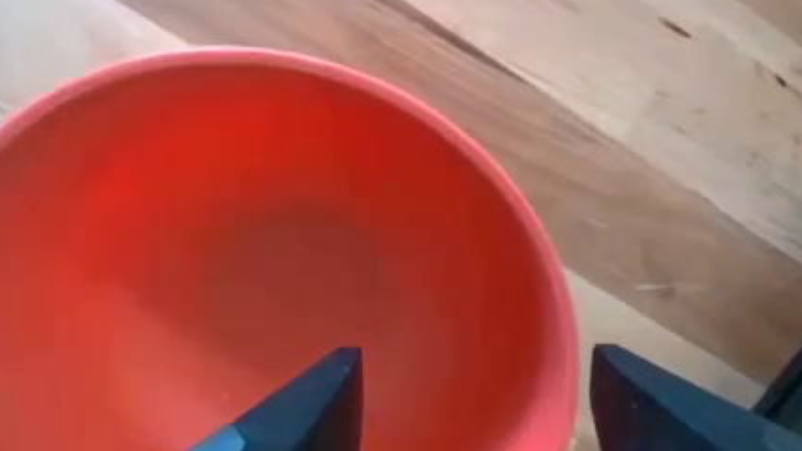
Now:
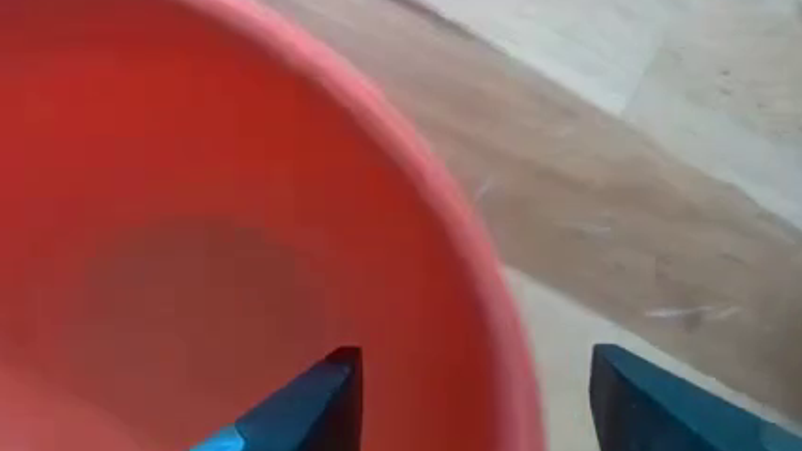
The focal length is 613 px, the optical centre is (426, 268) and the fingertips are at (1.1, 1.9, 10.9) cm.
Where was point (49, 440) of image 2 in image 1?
[196, 372]
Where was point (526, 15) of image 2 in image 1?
[561, 66]
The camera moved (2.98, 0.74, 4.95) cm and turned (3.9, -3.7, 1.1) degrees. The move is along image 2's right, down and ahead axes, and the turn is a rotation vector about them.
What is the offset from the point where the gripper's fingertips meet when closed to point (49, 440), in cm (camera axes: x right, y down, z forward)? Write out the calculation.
In image 1: (196, 372)
Lens distortion: small
Corrected for the turn = (196, 372) rotated by (-3.9, 3.7, -1.1) degrees = (240, 417)
Shift in x = 240 - 49 = 191 px
Pixels from centre = 240 - 426 = -186 px
Depth = (focal length × move right - pixels from centre × move ahead) / shift = (613 × 2.98 - (-186) × 4.95) / 191 = (1826.74 - (-920.7)) / 191 = 2747.44 / 191 = 14.4 cm
Right of the camera ≈ -9.0 cm
Down from the camera ≈ 4.1 cm
From the fingertips = (right, down, depth) - fingertips = (-9.0, 4.1, 14.4) - (1.1, 1.9, 10.9) = (-10.1, 2.2, 3.5) cm
Would the fingertips close on that exact spot? no
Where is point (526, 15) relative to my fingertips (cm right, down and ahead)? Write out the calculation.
In image 1: (561, 66)
Lens distortion: small
Corrected for the turn = (561, 66) rotated by (-3.9, 3.7, -1.1) degrees = (596, 106)
Shift in y = 106 - 15 = 91 px
Pixels from centre = 106 - 268 = -162 px
Depth = (focal length × move down - pixels from centre × move ahead) / shift = (613 × 0.74 - (-162) × 4.95) / 91 = (453.62 - (-801.9)) / 91 = 1255.52 / 91 = 13.8 cm
Right of the camera = (x - centre x) × depth / focal length = (526 - 426) × 13.8 / 613 = 2.3 cm
Down from the camera = (y - centre y) × depth / focal length = (15 - 268) × 13.8 / 613 = -5.7 cm
From the fingertips = (right, down, depth) - fingertips = (2.3, -5.7, 13.8) - (1.1, 1.9, 10.9) = (1.2, -7.6, 2.9) cm
Would the fingertips close on that exact spot? no
